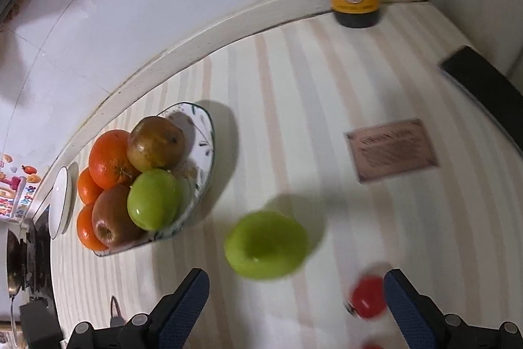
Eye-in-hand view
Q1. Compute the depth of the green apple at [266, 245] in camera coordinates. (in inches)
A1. Roughly 5.9 inches.

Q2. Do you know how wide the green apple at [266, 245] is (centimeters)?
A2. Roughly 6.1 centimeters.

